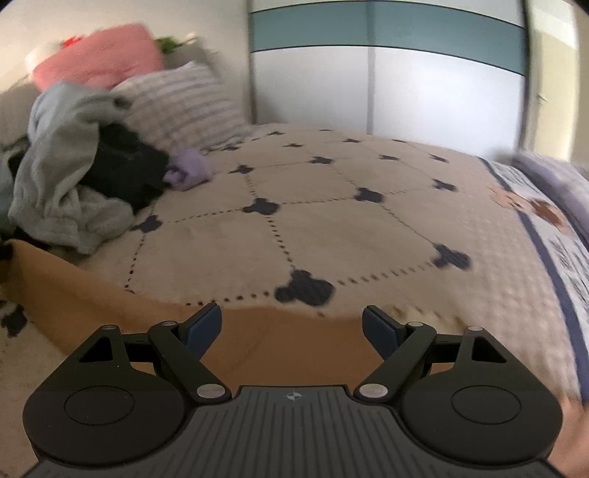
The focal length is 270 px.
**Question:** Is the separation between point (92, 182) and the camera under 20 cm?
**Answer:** nope

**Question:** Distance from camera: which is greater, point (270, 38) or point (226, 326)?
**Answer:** Looking at point (270, 38) and point (226, 326), the one further back is point (270, 38).

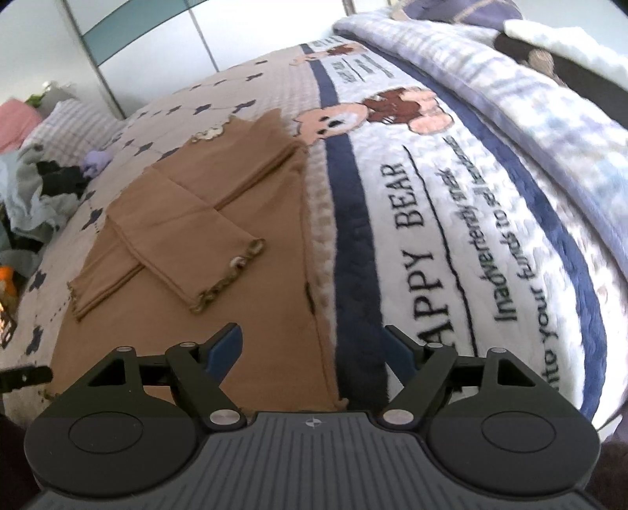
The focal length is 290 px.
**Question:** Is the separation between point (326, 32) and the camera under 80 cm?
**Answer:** nope

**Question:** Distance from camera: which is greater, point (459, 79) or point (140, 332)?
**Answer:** Looking at point (459, 79) and point (140, 332), the one further back is point (459, 79).

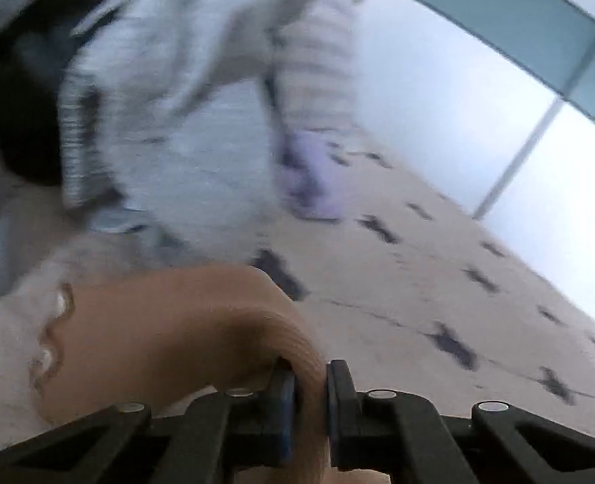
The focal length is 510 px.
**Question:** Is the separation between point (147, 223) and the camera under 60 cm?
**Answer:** yep

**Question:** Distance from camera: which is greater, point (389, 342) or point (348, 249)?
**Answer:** Looking at point (389, 342) and point (348, 249), the one further back is point (348, 249).

